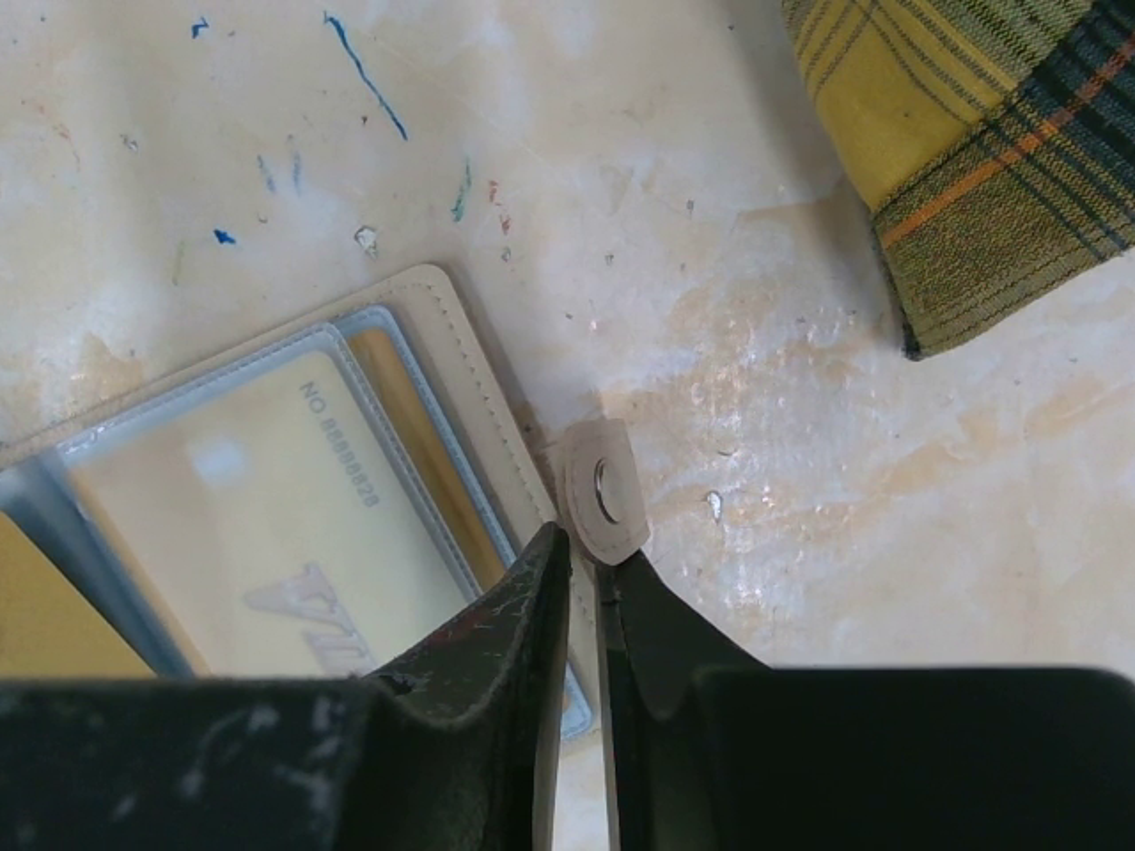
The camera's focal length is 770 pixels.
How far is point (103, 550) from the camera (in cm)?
14.2
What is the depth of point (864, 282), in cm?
15.1
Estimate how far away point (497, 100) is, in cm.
13.9
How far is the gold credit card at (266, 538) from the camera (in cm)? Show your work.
Physical size ≈ 5.3 cm
Opposite edges: (151, 604), (393, 467)
Size in pixels = √((393 − 151)² + (604 − 467)²) = 278 px
Depth = focal length × physical size ÷ size in pixels = 770 × 5.3 ÷ 278 = 14.7 cm
